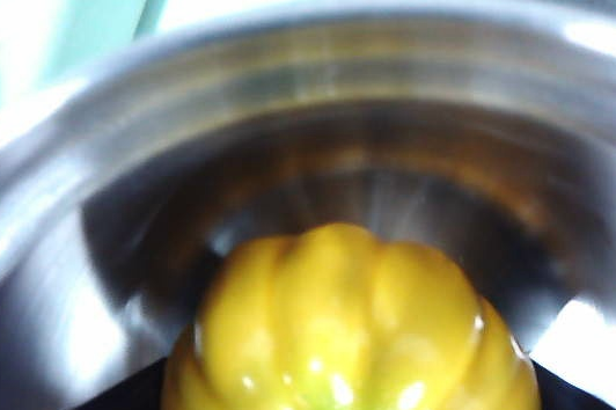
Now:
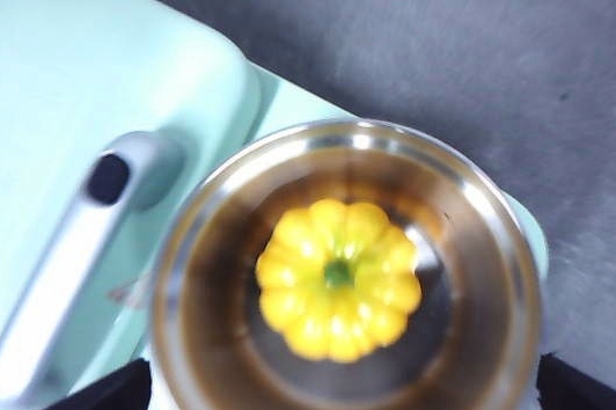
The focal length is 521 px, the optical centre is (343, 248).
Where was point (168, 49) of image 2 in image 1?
out of view
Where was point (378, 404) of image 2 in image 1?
out of view
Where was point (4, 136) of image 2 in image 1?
out of view
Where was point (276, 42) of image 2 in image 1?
out of view
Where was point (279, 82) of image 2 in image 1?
out of view
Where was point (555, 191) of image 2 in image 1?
out of view
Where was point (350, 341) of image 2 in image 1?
out of view
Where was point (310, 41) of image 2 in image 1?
out of view
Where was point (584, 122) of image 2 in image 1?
out of view
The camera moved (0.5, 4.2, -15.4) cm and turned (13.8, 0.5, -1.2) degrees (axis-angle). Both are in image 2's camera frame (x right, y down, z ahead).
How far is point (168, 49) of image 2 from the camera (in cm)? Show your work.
In image 1: out of view, so can't triangulate
Depth ≈ 25.1 cm
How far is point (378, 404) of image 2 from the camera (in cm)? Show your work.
In image 1: out of view, so can't triangulate
Depth ≈ 22.7 cm
